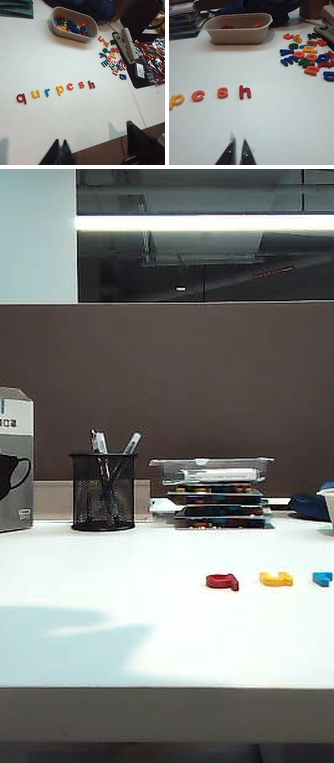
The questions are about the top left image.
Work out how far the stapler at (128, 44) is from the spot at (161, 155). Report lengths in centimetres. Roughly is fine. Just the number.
46
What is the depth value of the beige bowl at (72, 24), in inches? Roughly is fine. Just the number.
25
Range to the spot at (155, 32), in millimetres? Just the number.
913
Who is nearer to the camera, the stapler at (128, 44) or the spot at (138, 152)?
spot at (138, 152)
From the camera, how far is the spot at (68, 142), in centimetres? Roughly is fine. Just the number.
45
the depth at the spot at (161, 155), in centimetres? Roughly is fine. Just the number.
38
